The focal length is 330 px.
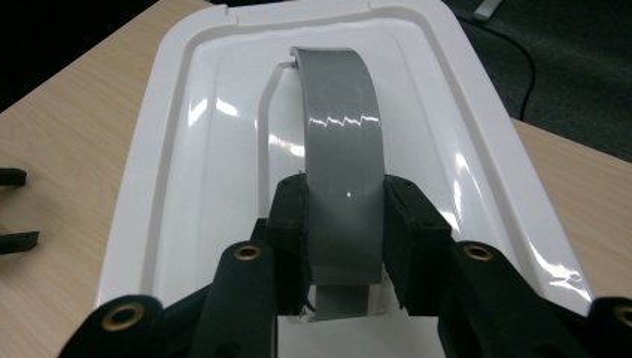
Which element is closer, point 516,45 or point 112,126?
point 112,126

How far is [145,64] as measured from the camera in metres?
0.50

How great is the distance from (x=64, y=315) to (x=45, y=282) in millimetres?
46

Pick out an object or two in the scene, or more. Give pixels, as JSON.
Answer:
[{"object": "grey arched handle", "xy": [339, 172]}]

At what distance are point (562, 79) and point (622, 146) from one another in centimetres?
33.4

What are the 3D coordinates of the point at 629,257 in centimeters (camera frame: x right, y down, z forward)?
(31.6, 7.9, 32.5)

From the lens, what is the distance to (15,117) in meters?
0.46

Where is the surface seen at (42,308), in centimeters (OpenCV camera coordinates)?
(-27.4, 13.0, 32.3)

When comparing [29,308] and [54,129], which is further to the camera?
[54,129]

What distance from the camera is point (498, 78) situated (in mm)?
1291

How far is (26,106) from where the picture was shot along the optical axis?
46.4 cm

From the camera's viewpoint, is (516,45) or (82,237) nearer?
(82,237)

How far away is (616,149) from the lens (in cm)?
109.6

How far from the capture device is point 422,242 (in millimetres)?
74

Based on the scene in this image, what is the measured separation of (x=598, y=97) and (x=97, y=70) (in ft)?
5.19

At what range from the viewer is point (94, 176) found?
0.40 metres

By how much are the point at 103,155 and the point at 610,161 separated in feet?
2.04

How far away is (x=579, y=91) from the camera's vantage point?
123.4 centimetres
